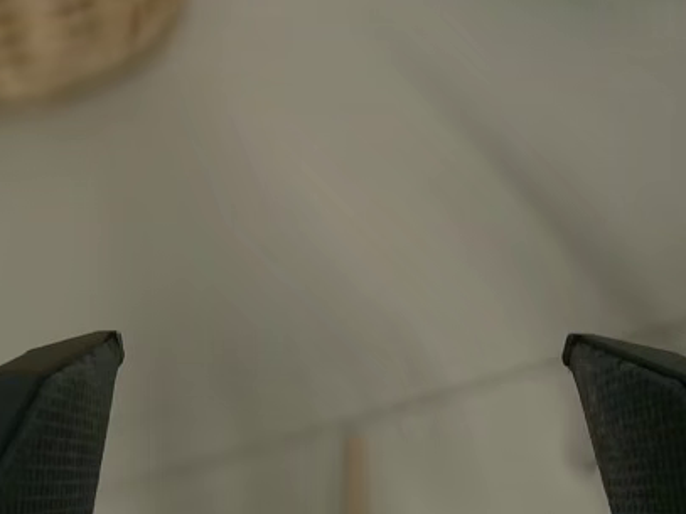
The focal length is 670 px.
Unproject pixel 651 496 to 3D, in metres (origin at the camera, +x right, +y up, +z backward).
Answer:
(0.037, -0.029, -0.082)

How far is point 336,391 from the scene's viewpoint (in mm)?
243

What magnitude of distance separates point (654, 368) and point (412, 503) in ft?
0.497

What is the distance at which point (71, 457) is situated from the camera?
0.253 ft

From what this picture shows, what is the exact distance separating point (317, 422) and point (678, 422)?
6.62 inches

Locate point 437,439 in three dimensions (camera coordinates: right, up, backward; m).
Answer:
(0.033, -0.065, -0.236)

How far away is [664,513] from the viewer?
79mm

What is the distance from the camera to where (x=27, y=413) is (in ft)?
0.218

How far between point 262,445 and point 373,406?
4.3 centimetres

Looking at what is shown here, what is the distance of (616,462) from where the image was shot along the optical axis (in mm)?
92

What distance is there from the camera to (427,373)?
25.3 cm

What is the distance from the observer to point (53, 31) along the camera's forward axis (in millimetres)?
306

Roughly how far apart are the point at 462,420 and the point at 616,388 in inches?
6.13

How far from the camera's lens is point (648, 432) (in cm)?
8.4

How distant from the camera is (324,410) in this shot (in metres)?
0.237

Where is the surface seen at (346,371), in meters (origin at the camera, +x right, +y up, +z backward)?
(0.001, -0.043, -0.249)

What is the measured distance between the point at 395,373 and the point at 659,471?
0.173 metres
